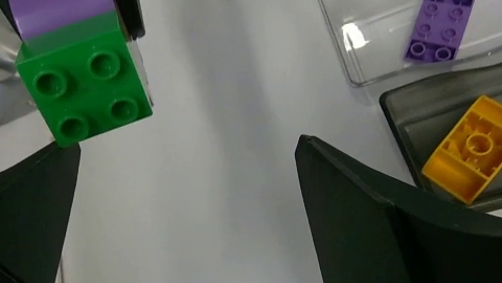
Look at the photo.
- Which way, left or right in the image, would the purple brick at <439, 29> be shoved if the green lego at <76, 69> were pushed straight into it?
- Right
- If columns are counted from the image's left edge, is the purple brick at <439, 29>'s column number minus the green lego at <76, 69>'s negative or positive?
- Positive
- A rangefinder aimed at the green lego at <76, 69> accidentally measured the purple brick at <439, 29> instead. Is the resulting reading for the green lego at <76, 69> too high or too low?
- Too high
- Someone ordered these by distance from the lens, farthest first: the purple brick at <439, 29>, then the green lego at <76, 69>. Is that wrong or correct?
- Correct
